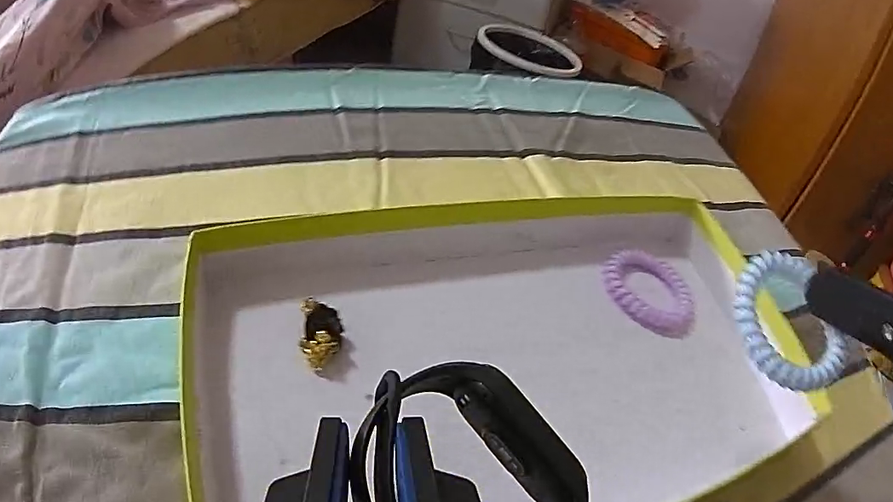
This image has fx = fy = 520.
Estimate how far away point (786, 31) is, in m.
0.906
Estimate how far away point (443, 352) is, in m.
0.219
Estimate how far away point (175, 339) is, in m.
0.211
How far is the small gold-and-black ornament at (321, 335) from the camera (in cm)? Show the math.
True size ≈ 2.8 cm
Opposite edges: (319, 372), (323, 303)
Size in pixels = √((323 - 319)² + (372 - 303)²) = 69 px
Depth = focal length · true size / size in pixels = 520 · 2.8 / 69 = 21.1 cm
